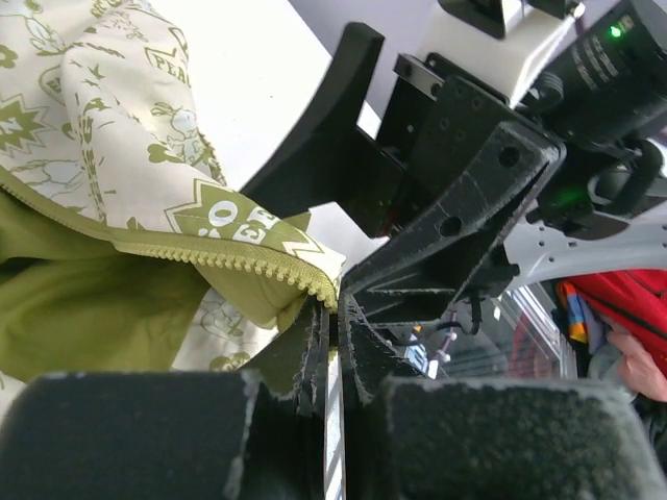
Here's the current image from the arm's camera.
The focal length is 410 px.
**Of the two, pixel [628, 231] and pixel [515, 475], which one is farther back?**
Pixel [628, 231]

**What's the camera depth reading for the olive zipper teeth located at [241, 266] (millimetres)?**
127 mm

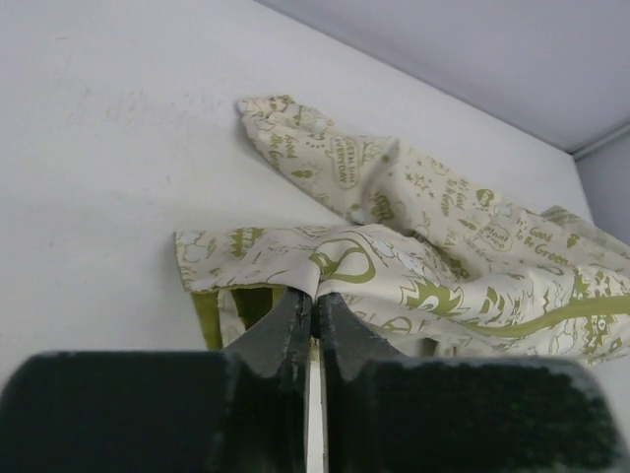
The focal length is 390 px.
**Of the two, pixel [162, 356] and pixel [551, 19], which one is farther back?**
Pixel [551, 19]

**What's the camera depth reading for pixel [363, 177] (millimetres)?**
462 mm

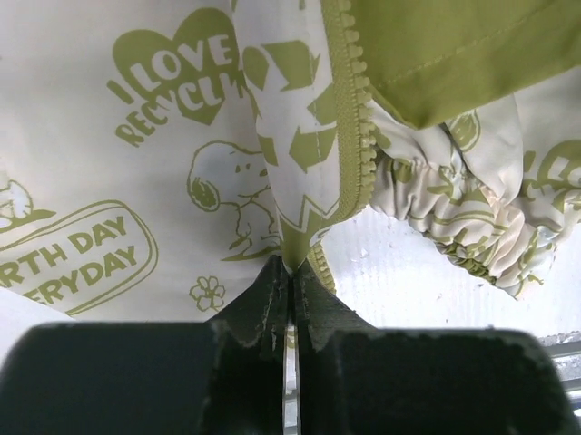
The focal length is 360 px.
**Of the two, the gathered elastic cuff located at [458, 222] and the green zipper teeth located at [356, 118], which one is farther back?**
The gathered elastic cuff

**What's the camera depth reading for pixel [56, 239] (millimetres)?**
133 mm

